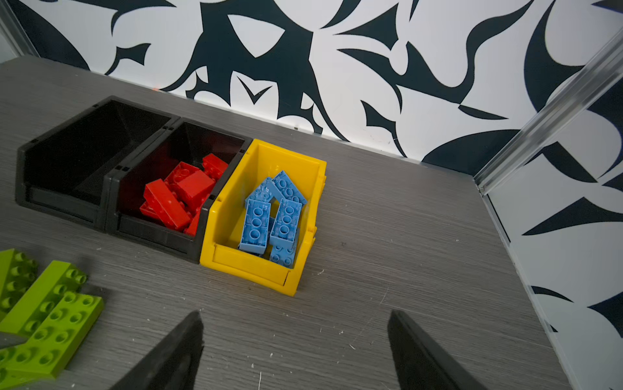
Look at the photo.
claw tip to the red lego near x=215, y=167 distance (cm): 31
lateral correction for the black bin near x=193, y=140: left
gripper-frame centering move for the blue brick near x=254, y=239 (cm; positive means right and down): [-5, 8]
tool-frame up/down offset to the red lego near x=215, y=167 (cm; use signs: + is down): 3
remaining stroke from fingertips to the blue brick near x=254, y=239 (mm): 160
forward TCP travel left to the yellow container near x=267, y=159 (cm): 27
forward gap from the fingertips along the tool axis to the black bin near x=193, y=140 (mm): 303
